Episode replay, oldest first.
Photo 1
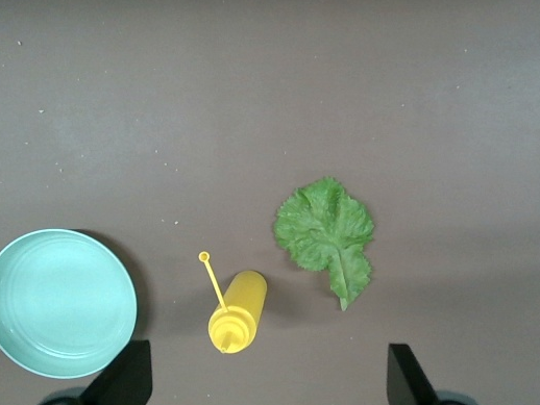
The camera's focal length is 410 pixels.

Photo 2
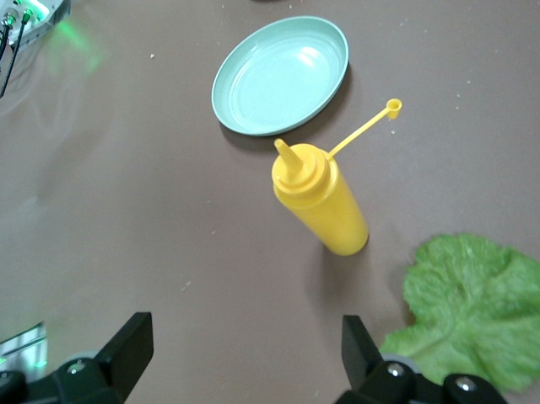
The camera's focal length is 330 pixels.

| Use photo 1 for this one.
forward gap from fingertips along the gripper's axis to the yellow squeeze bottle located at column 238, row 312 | 8.9 inches |
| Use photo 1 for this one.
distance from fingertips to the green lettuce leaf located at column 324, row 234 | 14.2 inches |
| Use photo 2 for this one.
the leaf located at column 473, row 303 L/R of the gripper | right |
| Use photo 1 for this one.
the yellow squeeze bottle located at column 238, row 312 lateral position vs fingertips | left 1.9 inches |
